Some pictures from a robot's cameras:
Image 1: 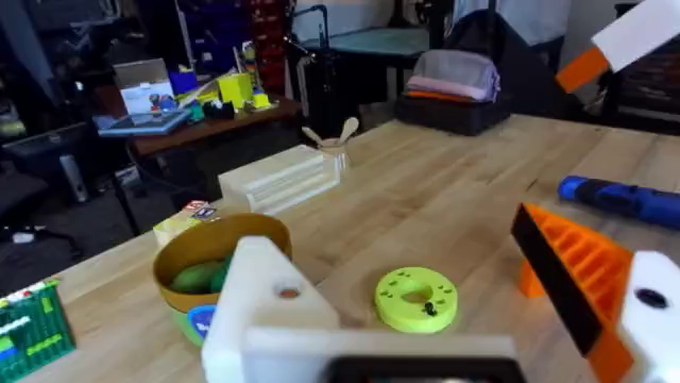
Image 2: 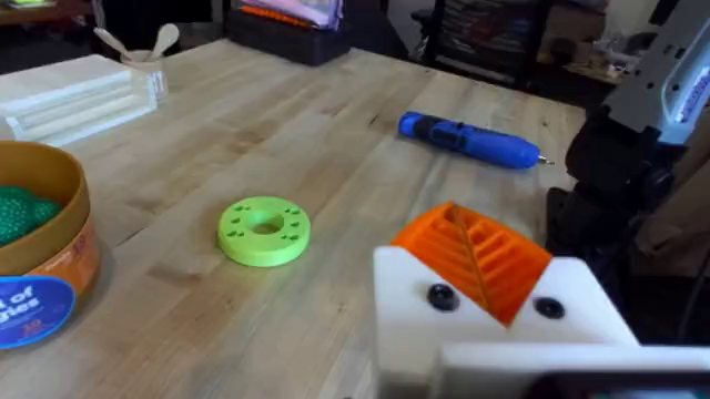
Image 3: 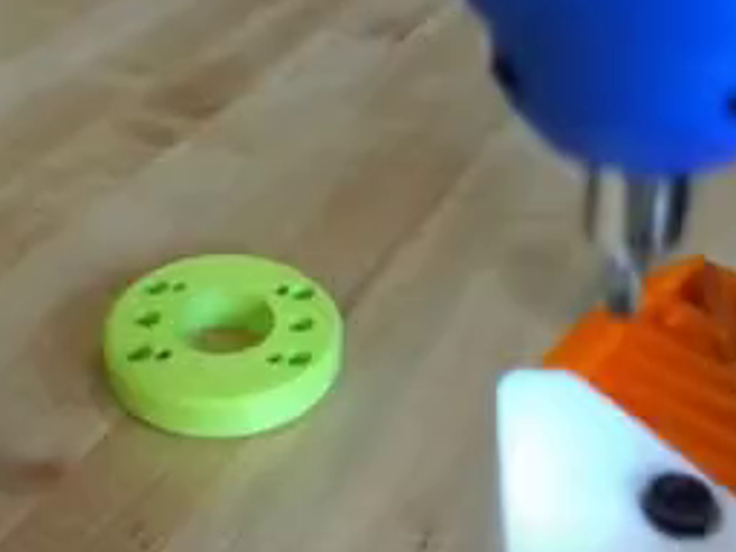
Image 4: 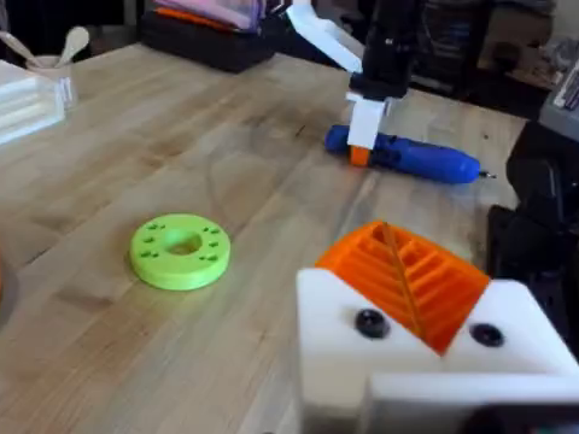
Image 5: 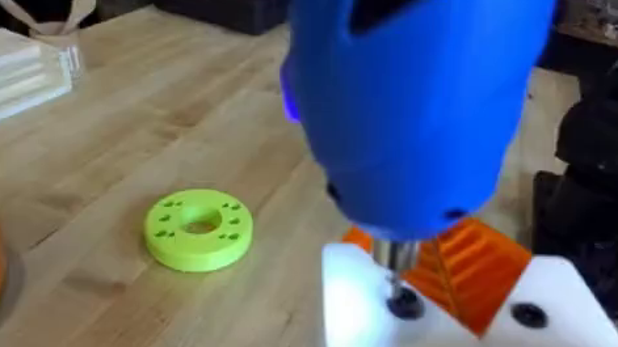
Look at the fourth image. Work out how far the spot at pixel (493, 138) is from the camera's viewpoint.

0.78 m

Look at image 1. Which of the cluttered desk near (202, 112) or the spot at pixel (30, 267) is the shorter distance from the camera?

the cluttered desk near (202, 112)

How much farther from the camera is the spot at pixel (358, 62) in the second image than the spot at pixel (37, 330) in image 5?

0.58 m

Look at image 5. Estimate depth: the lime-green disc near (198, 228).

0.41 m

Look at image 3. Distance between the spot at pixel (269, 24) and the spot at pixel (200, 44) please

0.05 m

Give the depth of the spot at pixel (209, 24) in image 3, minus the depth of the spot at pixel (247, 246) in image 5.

0.26 m

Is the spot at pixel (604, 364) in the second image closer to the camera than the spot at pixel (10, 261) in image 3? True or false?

true

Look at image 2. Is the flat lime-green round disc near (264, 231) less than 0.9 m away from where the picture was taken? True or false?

true

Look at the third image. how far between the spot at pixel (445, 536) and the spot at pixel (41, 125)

0.32 m

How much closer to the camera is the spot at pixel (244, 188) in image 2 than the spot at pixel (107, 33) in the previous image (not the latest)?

1.31 m

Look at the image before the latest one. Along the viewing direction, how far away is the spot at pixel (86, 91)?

0.67 m

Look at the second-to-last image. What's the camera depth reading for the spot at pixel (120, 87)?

0.70 m

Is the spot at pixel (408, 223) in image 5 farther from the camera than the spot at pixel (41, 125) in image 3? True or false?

false

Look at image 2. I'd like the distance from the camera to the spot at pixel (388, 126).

0.66 m

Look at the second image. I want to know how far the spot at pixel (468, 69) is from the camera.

1.58 m

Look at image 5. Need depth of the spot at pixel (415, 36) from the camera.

0.09 m

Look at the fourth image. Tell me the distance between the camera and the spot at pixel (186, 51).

0.83 m

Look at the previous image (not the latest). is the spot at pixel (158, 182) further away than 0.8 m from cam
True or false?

false

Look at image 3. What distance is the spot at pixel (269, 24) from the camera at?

0.67 m

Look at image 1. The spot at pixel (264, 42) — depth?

3.59 m

